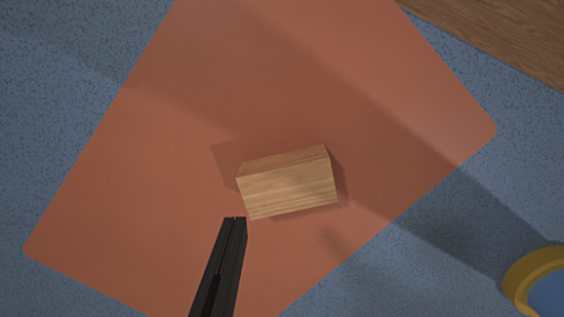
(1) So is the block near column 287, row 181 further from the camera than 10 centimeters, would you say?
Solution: Yes.
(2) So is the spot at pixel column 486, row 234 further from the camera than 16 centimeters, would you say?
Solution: Yes.
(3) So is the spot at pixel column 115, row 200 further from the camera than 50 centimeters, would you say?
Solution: No.
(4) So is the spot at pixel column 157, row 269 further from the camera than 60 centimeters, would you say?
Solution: No.
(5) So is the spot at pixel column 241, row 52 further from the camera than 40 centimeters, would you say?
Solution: No.
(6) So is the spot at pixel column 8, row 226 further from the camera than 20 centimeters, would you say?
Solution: Yes.
